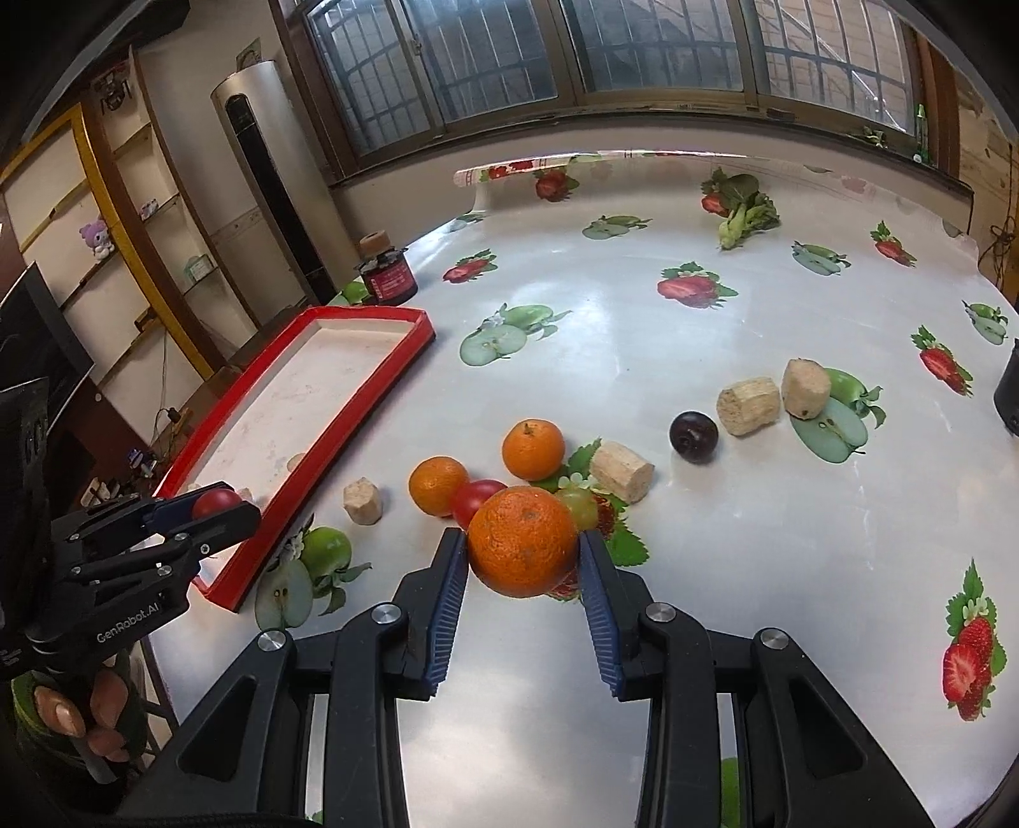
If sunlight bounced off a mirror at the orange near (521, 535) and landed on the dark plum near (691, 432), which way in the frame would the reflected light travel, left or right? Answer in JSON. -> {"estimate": "right"}
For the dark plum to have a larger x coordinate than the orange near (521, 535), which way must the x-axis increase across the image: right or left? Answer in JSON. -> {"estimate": "right"}
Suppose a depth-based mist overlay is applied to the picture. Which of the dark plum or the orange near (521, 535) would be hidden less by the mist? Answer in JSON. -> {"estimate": "the orange"}
